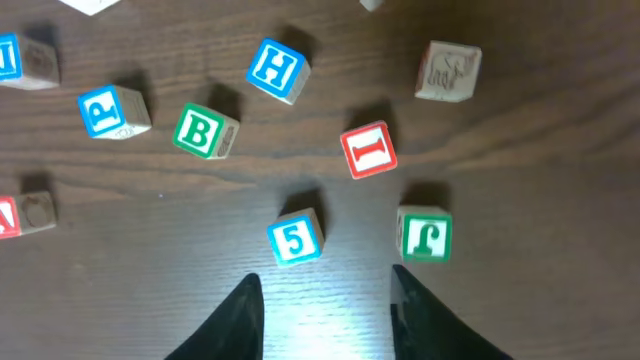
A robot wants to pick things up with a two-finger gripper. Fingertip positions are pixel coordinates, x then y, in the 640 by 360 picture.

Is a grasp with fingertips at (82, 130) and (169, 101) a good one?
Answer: Yes

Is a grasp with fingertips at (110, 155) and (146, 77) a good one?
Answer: Yes

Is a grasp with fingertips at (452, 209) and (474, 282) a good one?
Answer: No

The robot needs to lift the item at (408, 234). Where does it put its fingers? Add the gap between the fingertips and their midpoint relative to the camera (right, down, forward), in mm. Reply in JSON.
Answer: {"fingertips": [[382, 226], [456, 229]], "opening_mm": 51, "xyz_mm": [72, 35, 228]}

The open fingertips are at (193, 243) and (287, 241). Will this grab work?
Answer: No

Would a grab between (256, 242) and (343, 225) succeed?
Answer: Yes

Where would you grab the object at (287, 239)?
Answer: [[265, 243], [334, 222]]

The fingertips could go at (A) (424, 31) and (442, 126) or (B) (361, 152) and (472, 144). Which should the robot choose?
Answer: A

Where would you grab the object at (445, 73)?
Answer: [[401, 72], [480, 85]]

